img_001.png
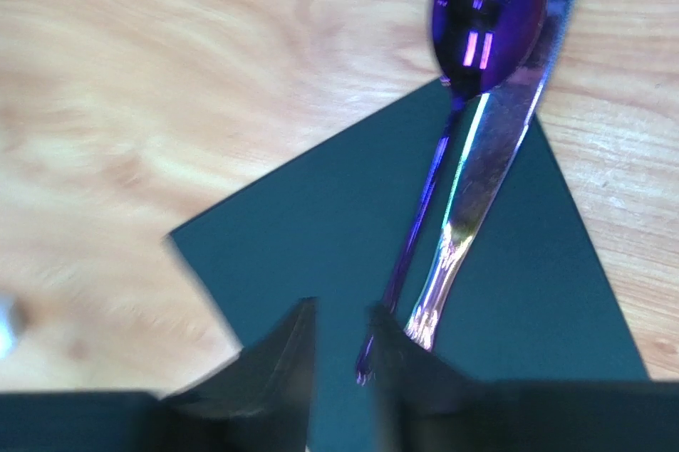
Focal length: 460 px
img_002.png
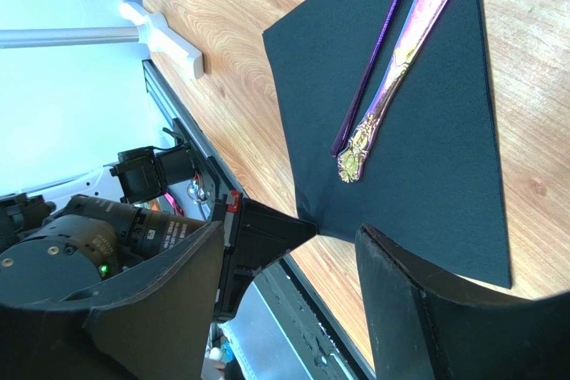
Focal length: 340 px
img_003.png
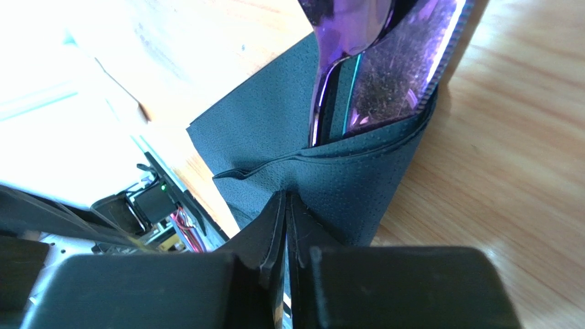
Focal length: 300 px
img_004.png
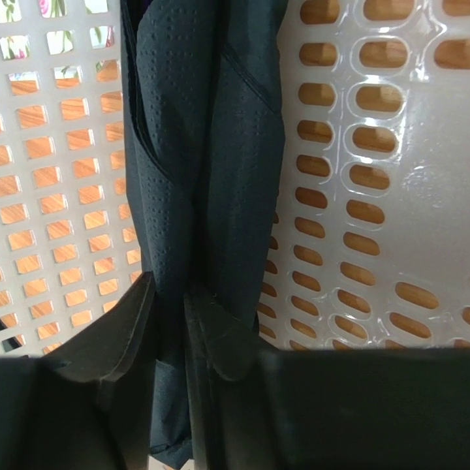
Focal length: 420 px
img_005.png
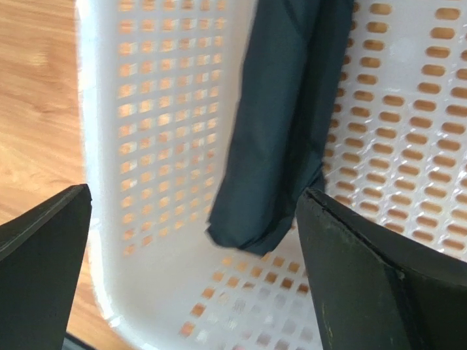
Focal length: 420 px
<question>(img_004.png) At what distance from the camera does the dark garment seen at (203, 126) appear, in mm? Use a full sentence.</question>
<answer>The camera sees the dark garment seen at (203, 126) at a depth of 108 millimetres.</answer>
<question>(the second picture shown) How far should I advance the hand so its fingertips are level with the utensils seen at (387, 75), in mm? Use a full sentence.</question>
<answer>Ignoring sideways offset, the utensils seen at (387, 75) are ahead of the fingertips along the approach axis by 108 millimetres.</answer>
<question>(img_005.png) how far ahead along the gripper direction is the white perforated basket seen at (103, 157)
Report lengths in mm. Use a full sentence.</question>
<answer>Projected onto the approach axis, the distance from the fingertips to the white perforated basket seen at (103, 157) comes to 50 millimetres.</answer>
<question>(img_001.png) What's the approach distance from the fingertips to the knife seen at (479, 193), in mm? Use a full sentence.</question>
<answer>The forward offset of the knife seen at (479, 193) from the gripper's fingertips along the approach axis is 61 millimetres.</answer>
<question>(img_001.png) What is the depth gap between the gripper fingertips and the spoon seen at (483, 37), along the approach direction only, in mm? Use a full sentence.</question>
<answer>Moving straight along its axis, the tool tip reaches the level of the spoon seen at (483, 37) after 65 millimetres.</answer>
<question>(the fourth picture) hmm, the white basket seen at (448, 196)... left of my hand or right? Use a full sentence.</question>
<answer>To grasp the white basket seen at (448, 196), the jaws have to slide right.</answer>
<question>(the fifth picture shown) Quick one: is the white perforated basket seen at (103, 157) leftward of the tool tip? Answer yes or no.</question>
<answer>Yes.</answer>
